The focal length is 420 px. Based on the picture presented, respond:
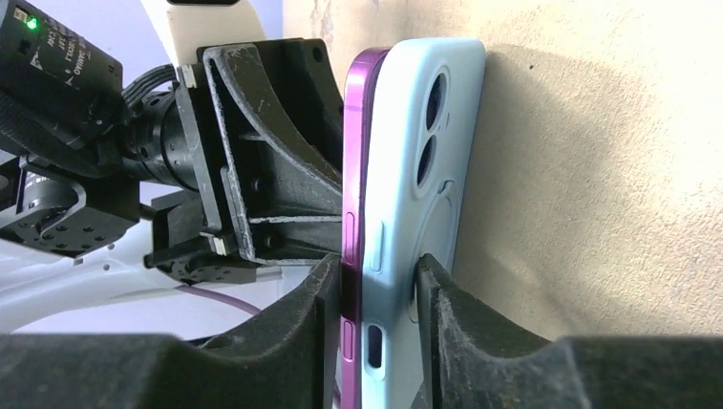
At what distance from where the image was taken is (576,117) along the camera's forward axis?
0.121 metres

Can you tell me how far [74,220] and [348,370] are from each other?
0.209m

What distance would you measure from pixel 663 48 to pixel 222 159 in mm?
174

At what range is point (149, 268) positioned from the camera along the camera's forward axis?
355 mm

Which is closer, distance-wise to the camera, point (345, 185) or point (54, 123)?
point (345, 185)

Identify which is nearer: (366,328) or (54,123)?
(366,328)

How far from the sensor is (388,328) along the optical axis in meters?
0.131

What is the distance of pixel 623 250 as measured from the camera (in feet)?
0.360

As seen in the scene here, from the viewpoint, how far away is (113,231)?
0.906 ft

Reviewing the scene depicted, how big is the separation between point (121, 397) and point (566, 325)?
0.441 feet

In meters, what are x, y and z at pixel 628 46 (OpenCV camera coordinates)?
(0.069, -0.041, 0.104)

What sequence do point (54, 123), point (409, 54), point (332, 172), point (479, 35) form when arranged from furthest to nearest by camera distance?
1. point (54, 123)
2. point (332, 172)
3. point (479, 35)
4. point (409, 54)

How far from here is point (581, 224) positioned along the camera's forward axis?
12.3cm

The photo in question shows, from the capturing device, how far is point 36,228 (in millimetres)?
262

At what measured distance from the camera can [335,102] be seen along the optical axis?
0.221 m

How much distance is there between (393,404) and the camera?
14.4cm

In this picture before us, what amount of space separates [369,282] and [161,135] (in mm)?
153

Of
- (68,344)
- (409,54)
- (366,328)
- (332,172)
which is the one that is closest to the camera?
(68,344)

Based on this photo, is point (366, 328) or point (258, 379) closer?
point (258, 379)

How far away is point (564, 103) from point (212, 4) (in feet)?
0.509

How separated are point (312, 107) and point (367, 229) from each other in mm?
108

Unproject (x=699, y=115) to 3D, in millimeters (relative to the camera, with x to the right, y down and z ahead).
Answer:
(76, -20, 89)

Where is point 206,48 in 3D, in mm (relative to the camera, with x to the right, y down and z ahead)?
(-67, -68, 187)
